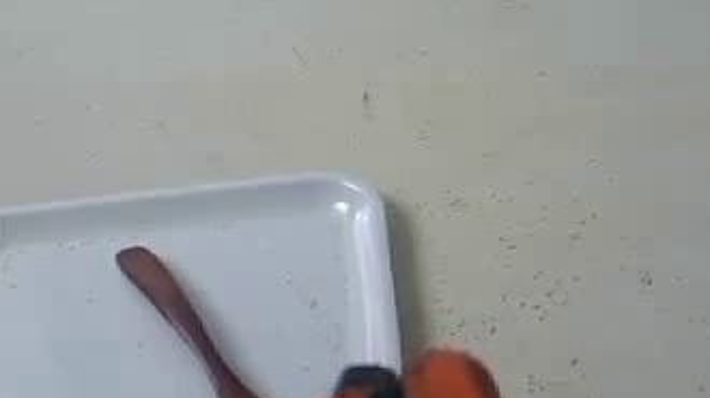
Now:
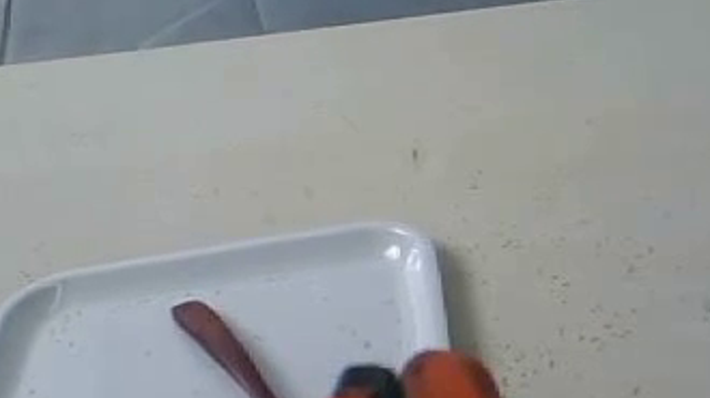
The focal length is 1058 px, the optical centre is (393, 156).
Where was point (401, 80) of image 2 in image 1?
[353, 14]
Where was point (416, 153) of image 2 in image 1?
[367, 97]
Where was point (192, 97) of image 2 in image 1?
[137, 18]
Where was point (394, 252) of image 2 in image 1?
[343, 207]
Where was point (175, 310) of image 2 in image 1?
[119, 256]
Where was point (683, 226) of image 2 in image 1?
[628, 193]
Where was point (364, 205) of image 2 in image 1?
[313, 151]
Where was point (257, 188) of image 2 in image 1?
[204, 125]
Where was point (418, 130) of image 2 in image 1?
[370, 71]
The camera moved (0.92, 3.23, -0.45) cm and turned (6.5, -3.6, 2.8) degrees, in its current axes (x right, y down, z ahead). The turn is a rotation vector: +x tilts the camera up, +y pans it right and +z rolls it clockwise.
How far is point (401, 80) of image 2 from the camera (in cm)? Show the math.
Match in image 1: (353, 14)
Lens distortion: small
Corrected for the turn = (353, 14) rotated by (-6.5, 3.6, -2.8) degrees = (416, 135)
Disparity in y = 135 − 80 = 55 px
Pixels from centre = 135 − 156 = -21 px
Depth = (focal length × move down − pixels from centre × move ahead) ÷ disparity = (1058 × 3.23 − (-21) × (-0.45)) ÷ 55 = (3417.34 − 9.45) ÷ 55 = 3407.89 ÷ 55 = 62.0 cm
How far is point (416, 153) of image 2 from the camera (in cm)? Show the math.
Match in image 1: (367, 97)
Lens distortion: small
Corrected for the turn = (367, 97) rotated by (-6.5, 3.6, -2.8) degrees = (434, 217)
Disparity in y = 217 − 153 = 64 px
Pixels from centre = 217 − 156 = 61 px
Depth = (focal length × move down − pixels from centre × move ahead) ÷ disparity = (1058 × 3.23 − 61 × (-0.45)) ÷ 64 = (3417.34 − (-27.45)) ÷ 64 = 3444.79 ÷ 64 = 53.8 cm
